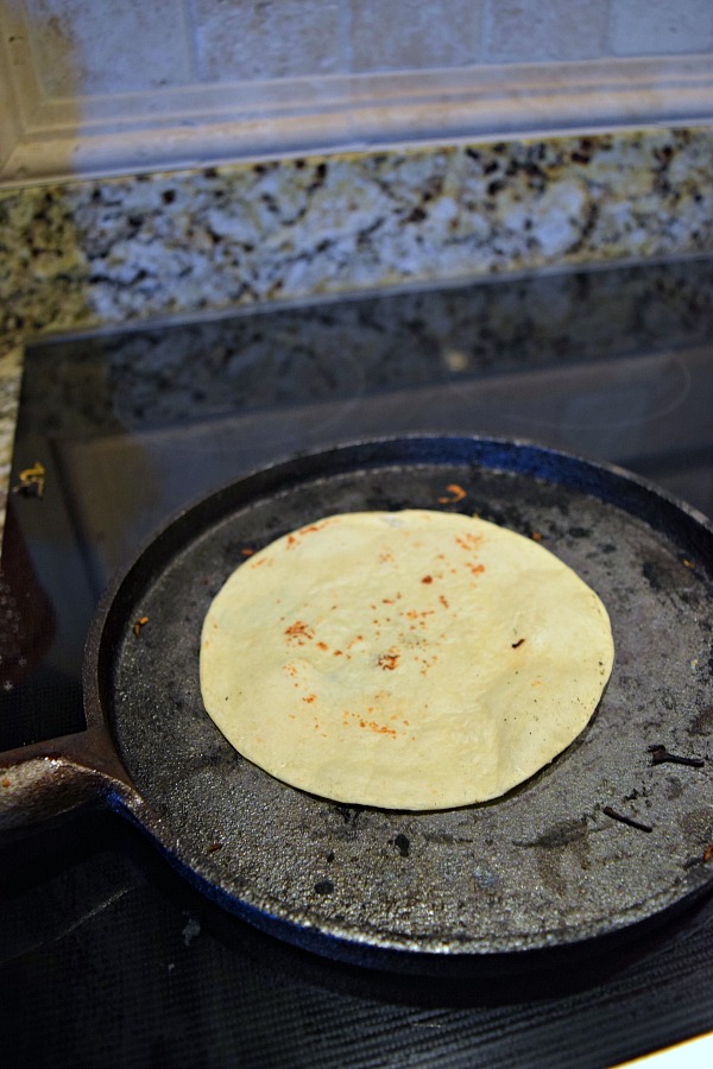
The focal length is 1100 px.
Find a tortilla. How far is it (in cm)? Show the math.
Position in the image: (403, 659)
Edge pixels: (203, 659), (610, 656)
Size in pixels = sqrt((610 - 203)^2 + (659 - 656)^2) = 407 px
True size ≈ 15.3 cm
Distance from the camera = focal length * true size / size in pixels = 1100 * 15.3 / 407 = 41.4 cm
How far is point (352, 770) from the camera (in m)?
0.371
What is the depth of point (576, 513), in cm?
48.0
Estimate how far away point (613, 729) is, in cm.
38.3
